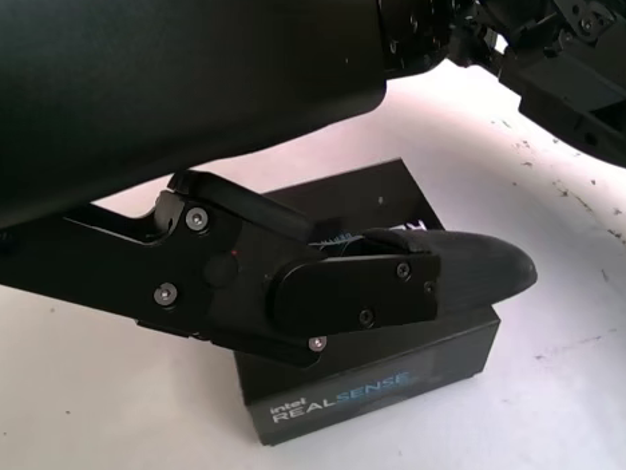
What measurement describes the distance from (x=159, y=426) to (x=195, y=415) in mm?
14

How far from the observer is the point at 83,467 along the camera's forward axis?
20.4cm

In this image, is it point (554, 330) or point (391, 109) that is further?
point (391, 109)

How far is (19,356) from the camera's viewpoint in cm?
23.6

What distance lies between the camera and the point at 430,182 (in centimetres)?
28.5

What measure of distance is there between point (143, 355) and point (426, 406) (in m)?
0.121

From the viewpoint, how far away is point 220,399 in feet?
0.710

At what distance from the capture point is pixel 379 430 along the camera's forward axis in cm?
20.6

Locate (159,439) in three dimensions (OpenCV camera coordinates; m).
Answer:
(-0.059, 0.079, 0.209)

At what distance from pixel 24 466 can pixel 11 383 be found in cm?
3.8

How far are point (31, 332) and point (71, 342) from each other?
21 mm

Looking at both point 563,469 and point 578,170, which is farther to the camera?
point 578,170

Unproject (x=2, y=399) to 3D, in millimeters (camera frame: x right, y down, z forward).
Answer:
(-128, 68, 224)

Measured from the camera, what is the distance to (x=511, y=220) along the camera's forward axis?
0.266 metres

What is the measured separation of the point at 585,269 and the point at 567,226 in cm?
2.6

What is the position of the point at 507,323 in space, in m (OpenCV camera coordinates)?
(0.087, 0.039, 0.231)

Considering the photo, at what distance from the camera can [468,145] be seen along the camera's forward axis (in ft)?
0.989

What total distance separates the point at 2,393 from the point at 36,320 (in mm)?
34

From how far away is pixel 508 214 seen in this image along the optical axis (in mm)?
268

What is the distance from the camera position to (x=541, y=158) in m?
0.290
